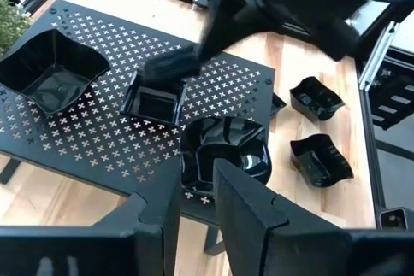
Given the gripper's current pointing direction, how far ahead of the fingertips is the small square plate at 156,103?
196 mm
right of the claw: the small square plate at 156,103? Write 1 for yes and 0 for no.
0
